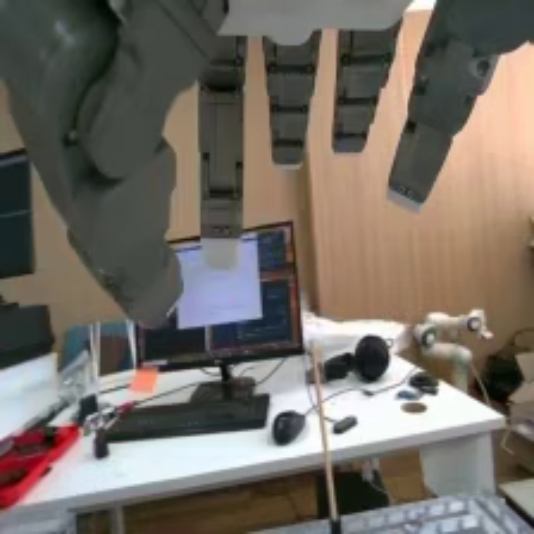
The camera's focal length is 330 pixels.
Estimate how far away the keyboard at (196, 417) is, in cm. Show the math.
Real size ≈ 41.8 cm
Edge pixels: (111, 426), (266, 411)
Apparent size = √((266 − 111)² + (426 − 411)²) = 156 px
Distance from the camera = focal length × real size ÷ apparent size = 330 × 41.8 ÷ 156 = 88.4 cm
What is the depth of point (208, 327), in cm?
103.5
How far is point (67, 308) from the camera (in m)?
2.500
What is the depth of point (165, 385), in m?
1.189
